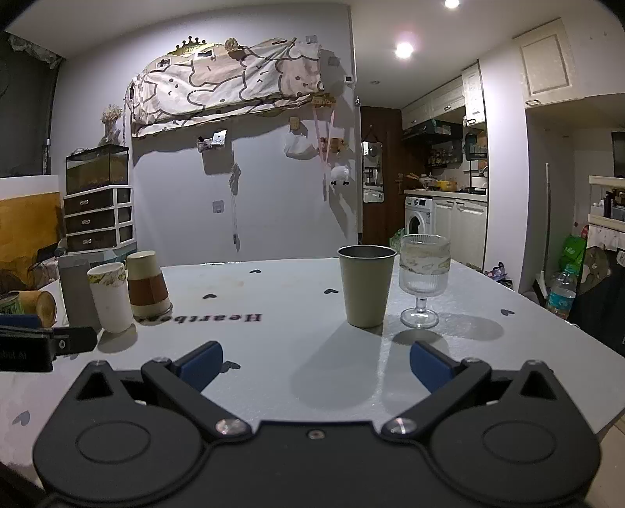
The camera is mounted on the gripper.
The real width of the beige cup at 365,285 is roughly 65 mm.
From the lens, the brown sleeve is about 428 mm away.
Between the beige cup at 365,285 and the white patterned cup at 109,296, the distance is 376 mm.
